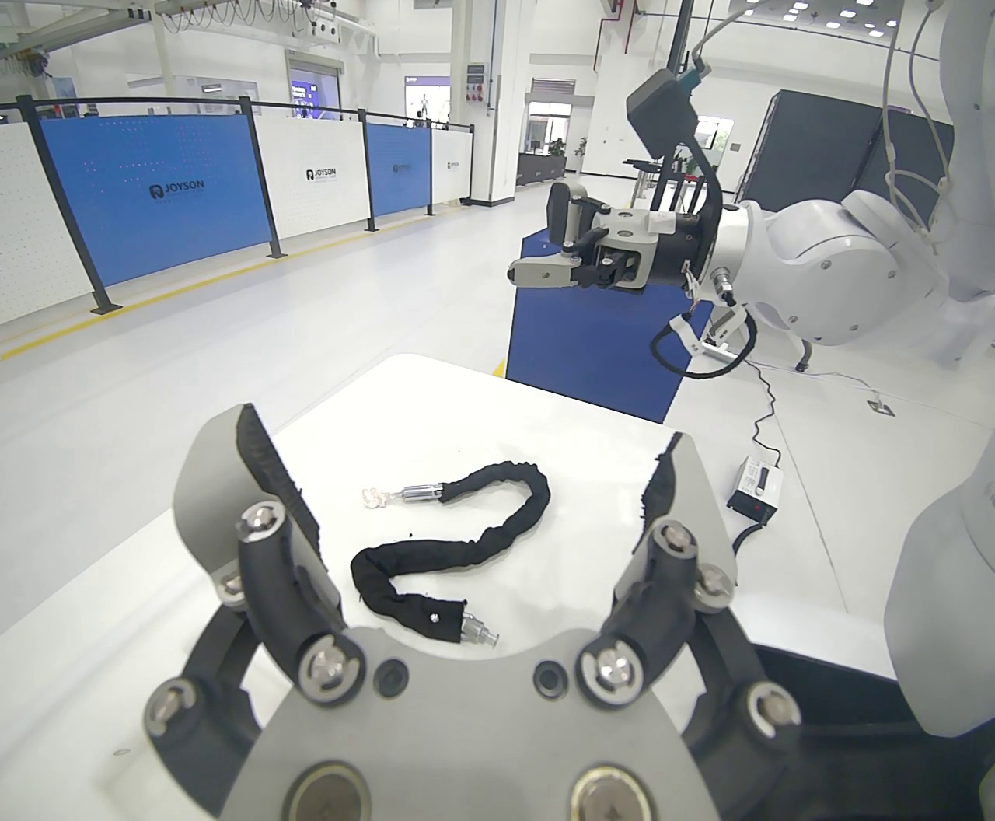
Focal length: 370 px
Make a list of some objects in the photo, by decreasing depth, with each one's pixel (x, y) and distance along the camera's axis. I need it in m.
white barrier panel: [452, 150], 4.620 m
blue barrier panel: [399, 158], 3.950 m
white barrier panel: [315, 169], 3.152 m
black partition screen: [809, 146], 2.462 m
blue barrier panel: [145, 194], 2.055 m
white power adapter box: [755, 496], 1.213 m
blue barrier panel: [591, 345], 0.825 m
black fabric-covered chain lock: [372, 569], 0.368 m

